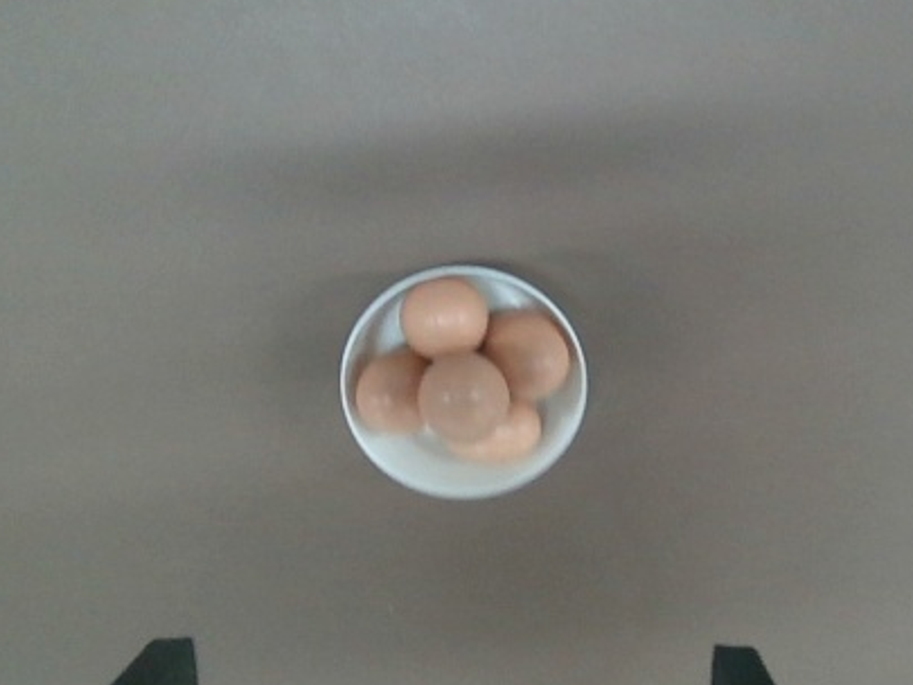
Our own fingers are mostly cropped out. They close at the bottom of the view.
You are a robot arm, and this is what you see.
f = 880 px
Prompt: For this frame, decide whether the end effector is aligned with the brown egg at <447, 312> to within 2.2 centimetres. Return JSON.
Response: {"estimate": false}

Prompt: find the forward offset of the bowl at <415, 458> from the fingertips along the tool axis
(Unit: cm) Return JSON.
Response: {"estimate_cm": 27.7}

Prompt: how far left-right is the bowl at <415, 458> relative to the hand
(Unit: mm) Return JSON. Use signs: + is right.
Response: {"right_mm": -39}

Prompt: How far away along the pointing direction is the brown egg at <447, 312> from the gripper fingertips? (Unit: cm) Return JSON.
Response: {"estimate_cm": 24.5}

